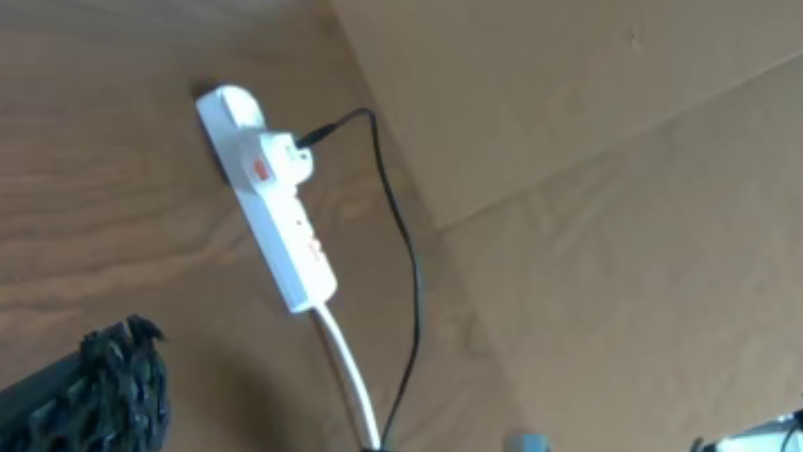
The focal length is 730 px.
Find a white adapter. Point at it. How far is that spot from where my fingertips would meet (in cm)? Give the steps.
Where the fingertips would meet: pixel (485, 377), depth ≈ 9.5 cm
White adapter: pixel (266, 163), depth ≈ 60.9 cm
Forward = object depth − fingertip depth = 60.9 − 9.5 = 51.4 cm
Right of the fingertips ≈ -18.7 cm
Down from the fingertips ≈ 0.3 cm
Distance = √(forward² + right² + down²) = √(51.4² + (-18.7)² + 0.3²) = 54.7 cm
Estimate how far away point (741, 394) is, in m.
0.947
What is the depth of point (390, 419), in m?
0.692
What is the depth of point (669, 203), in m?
0.964
